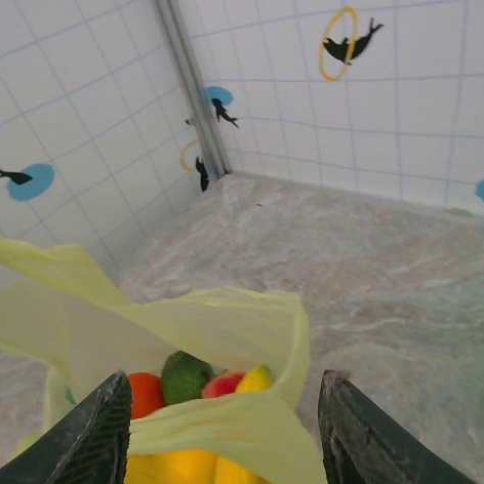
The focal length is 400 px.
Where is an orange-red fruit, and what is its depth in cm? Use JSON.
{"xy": [225, 385], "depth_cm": 37.5}
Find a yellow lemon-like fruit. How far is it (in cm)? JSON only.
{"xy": [184, 471], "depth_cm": 32.4}
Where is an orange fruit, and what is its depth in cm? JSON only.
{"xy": [147, 385], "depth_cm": 40.7}
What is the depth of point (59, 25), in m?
0.638
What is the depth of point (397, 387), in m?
0.410
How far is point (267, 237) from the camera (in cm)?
67.3
